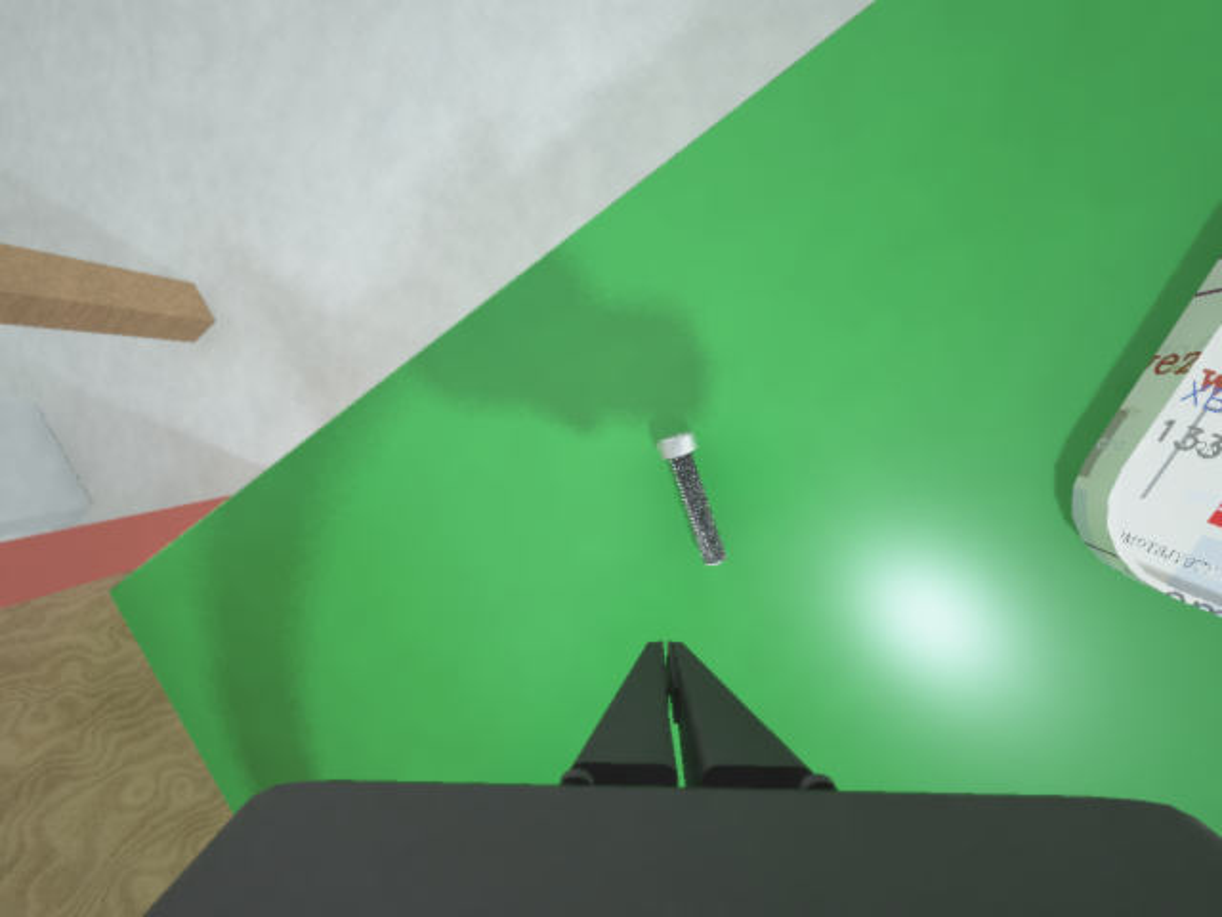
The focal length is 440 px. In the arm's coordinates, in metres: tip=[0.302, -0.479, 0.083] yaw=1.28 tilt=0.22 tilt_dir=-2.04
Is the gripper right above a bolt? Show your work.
Bolt: at (694, 495)
Where the gripper would land: (693, 534)
Offset right in the image ≈ 0.001 m
Offset up in the image ≈ 0.023 m
Image right, in the arm's axes = (cos(yaw), sin(yaw)) = (cos(1.28), sin(1.28)) = (0.287, 0.958)
Image up, in the arm's axes = (-sin(yaw), cos(yaw)) = (-0.958, 0.287)
Move = offset right × image right + offset up × image up = 0.001 × (0.287, 0.958) + 0.023 × (-0.958, 0.287) = (-0.022, 0.008) m
Goal = tip + move = (0.302, -0.479) + (-0.022, 0.008) = (0.280, -0.471) m
Length of the move = √((-0.022)² + 0.008²) = 0.023 m
Lined up (within 0.02 m)? 0.023 ≥ 0.02, so no
